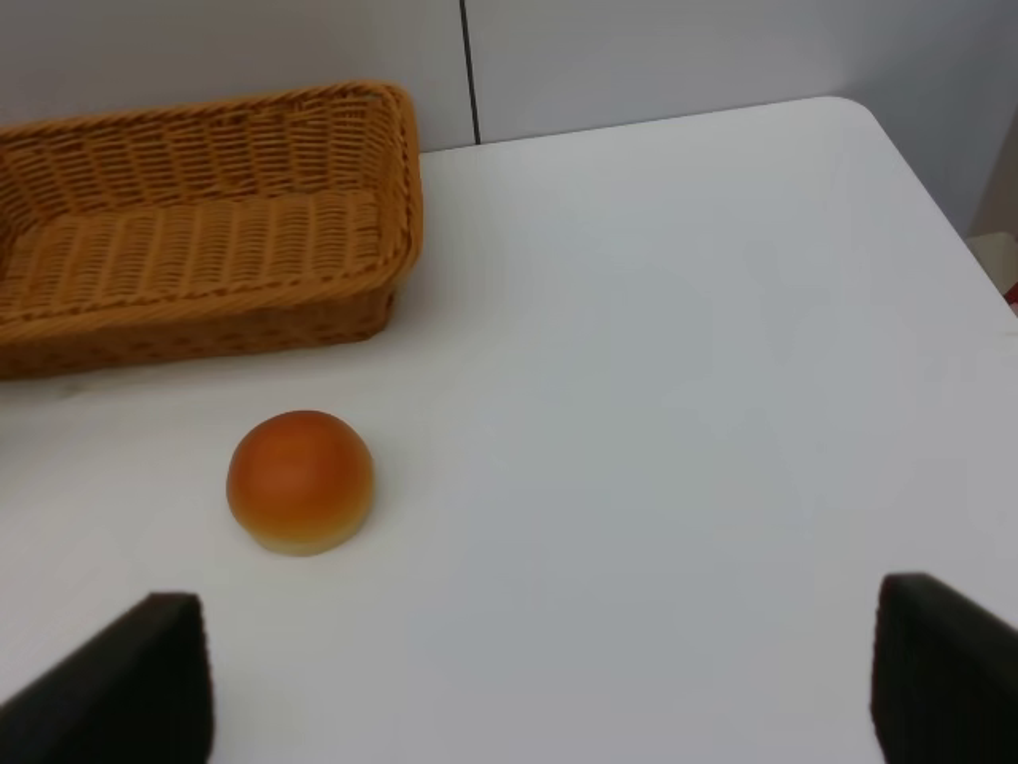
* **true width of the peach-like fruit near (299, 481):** 7 centimeters.
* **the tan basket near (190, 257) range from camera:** 59 centimeters.
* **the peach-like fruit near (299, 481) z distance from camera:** 42 centimeters.
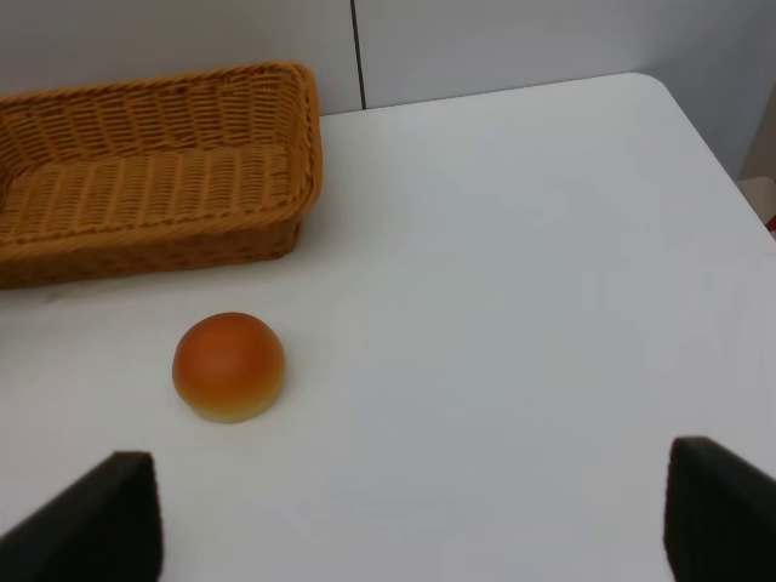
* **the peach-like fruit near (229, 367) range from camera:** 42 centimeters.
